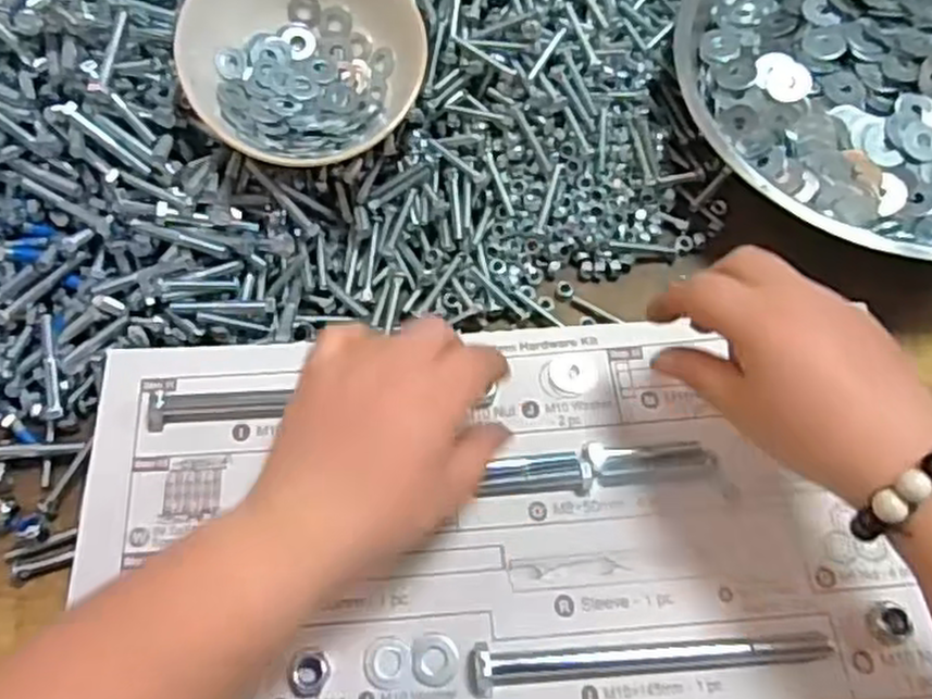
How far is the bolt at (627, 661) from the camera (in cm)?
34.0
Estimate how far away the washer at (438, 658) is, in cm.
34.9
